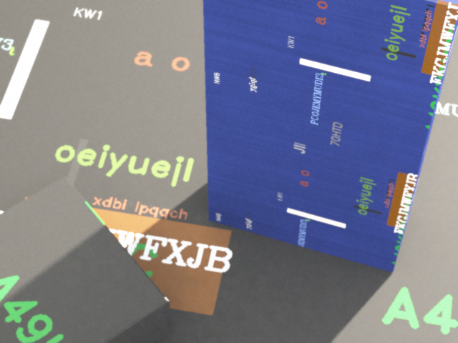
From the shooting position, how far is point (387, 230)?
0.47 meters

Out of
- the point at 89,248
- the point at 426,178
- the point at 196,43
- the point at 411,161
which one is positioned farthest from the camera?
the point at 196,43

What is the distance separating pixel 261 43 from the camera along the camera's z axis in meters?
0.40

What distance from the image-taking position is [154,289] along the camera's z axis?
45.5cm

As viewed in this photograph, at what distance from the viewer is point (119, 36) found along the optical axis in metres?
0.58

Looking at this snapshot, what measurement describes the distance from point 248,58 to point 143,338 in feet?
0.44

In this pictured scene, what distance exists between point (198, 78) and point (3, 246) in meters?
0.15

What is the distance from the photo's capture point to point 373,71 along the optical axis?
388mm

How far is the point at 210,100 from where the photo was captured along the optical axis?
433 millimetres

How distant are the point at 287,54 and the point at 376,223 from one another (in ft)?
0.34

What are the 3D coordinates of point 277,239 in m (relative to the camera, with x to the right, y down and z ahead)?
(0.023, 0.032, 0.501)

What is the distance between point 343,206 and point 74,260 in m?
0.12

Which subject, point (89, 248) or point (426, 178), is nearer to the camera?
point (89, 248)

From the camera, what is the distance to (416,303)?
48.3cm

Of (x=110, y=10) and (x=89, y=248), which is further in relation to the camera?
(x=110, y=10)

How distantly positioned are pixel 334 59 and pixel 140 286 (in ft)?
0.44

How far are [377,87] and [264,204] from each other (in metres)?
0.10

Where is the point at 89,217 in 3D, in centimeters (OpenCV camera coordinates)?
(-6.2, 2.1, 47.6)

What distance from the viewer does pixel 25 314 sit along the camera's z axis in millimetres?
448

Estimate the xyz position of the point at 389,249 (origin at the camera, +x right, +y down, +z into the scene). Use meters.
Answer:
(0.072, 0.035, 0.477)

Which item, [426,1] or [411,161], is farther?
[411,161]

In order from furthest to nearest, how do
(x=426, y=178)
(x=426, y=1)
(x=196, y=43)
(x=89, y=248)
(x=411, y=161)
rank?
1. (x=196, y=43)
2. (x=426, y=178)
3. (x=89, y=248)
4. (x=411, y=161)
5. (x=426, y=1)

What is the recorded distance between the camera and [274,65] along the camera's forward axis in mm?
403
